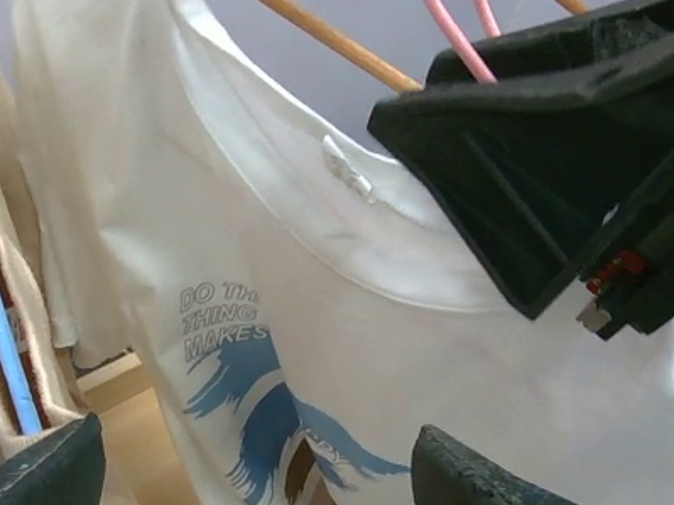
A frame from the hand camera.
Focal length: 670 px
Where does the white t-shirt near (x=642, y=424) sit, left or right, with respect to the gripper?
A: right
B: left
A

From where this photo was taken, how far away is the white t-shirt?
A: 59 cm
B: 99 cm
C: 21 cm
D: 35 cm
C

